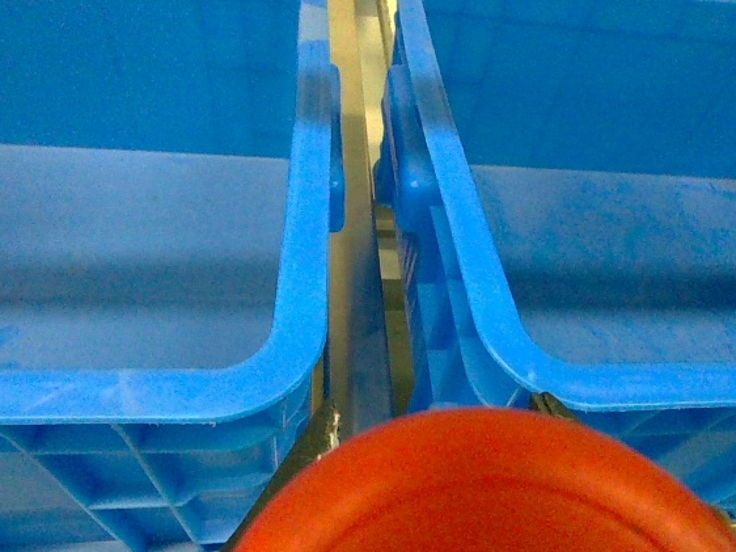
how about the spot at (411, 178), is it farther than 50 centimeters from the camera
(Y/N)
N.

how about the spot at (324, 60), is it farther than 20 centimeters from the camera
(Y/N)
Y.

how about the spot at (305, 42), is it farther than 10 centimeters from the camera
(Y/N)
Y.

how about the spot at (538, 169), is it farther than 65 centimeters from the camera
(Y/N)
N.

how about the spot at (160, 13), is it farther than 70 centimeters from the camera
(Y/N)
N.

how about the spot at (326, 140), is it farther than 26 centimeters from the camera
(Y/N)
N.

